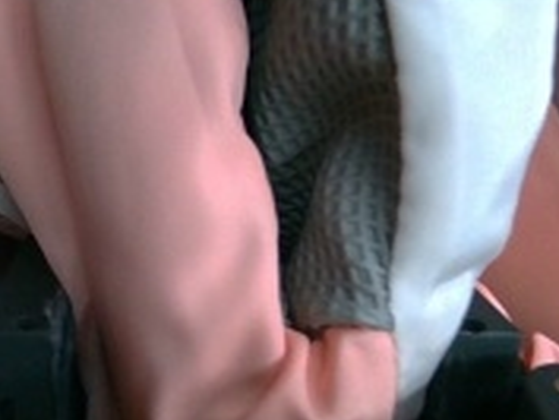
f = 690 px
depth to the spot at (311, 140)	0.074 m.
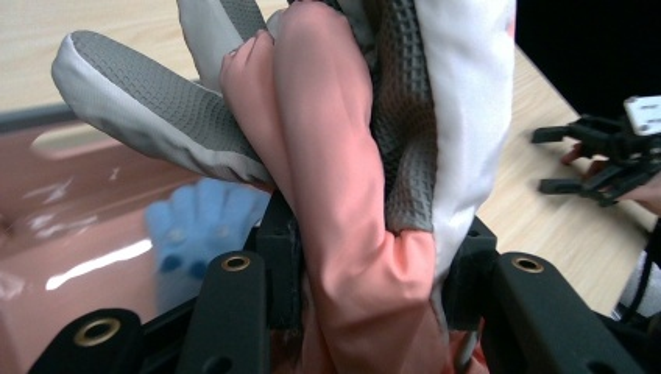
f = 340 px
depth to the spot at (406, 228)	0.073 m.
